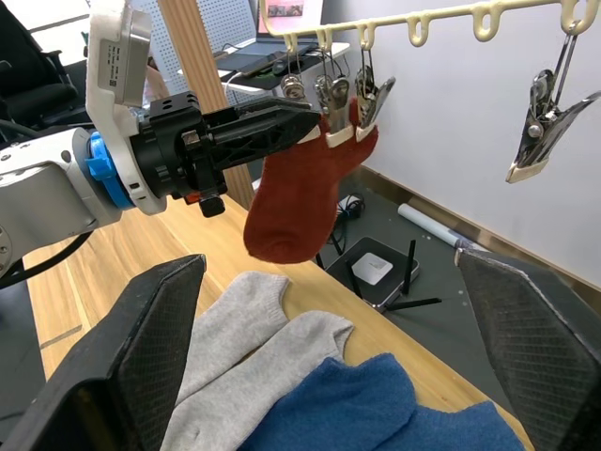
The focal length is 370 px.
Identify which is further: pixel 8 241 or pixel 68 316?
pixel 68 316

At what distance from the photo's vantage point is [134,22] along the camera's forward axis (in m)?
0.178

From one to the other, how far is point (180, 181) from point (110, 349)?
7.10 inches

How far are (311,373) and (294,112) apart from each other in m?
0.211

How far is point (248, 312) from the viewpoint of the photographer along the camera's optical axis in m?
0.400

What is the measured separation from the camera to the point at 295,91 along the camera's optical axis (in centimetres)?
26.6

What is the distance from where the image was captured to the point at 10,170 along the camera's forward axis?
7.67 inches

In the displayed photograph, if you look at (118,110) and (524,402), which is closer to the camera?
(524,402)

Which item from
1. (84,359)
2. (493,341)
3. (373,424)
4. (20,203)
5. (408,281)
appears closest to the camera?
(84,359)

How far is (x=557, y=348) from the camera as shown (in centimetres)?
6.5

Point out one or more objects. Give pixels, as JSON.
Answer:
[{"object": "rust-red sock", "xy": [298, 193]}]

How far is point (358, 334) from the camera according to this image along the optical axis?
353 mm

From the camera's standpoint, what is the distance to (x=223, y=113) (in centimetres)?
24.2

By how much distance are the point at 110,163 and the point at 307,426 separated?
0.242m

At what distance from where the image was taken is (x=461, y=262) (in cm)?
10.5

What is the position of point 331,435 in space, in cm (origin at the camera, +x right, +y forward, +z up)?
(2.4, 28.5, -16.4)

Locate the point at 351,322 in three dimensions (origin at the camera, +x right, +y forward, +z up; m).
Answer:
(0.049, 0.359, -0.095)

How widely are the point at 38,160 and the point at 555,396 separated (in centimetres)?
24.2
